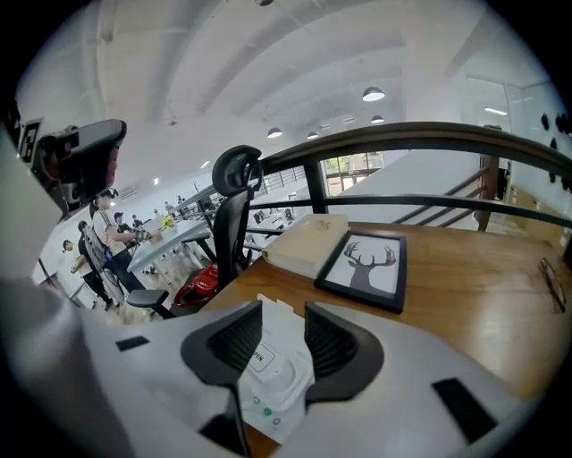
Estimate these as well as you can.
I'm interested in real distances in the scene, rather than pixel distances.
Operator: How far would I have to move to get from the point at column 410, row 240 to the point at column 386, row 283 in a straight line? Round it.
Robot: Approximately 16 cm.
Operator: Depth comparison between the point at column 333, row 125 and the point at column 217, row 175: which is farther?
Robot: The point at column 333, row 125 lies farther out.
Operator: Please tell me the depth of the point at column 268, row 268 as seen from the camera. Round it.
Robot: The point at column 268, row 268 sits about 32 cm away.
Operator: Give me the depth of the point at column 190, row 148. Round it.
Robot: It's about 387 cm away.
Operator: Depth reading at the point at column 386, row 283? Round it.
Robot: Looks like 19 cm.
